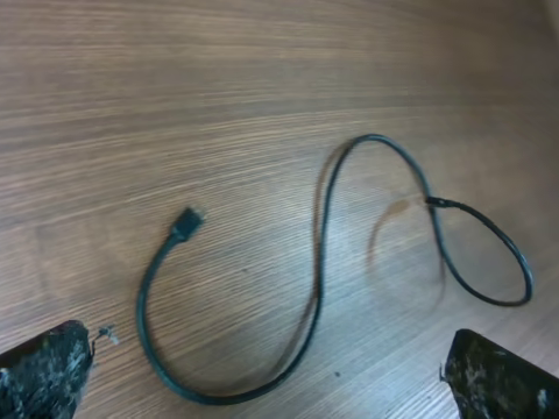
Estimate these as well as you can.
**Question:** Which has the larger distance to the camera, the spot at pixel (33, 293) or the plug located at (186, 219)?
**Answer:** The more distant is the plug located at (186, 219).

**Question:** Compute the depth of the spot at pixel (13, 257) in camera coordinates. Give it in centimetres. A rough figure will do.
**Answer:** It's 21 centimetres away.

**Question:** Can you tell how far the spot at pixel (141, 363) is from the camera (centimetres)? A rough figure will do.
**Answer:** 23 centimetres or so.

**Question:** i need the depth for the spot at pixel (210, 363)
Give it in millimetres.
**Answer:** It's roughly 254 millimetres from the lens.

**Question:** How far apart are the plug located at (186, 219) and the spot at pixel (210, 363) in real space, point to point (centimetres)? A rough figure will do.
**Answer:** Around 10 centimetres, point to point.

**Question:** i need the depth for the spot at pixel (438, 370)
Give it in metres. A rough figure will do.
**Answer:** Somewhere near 0.37 metres.

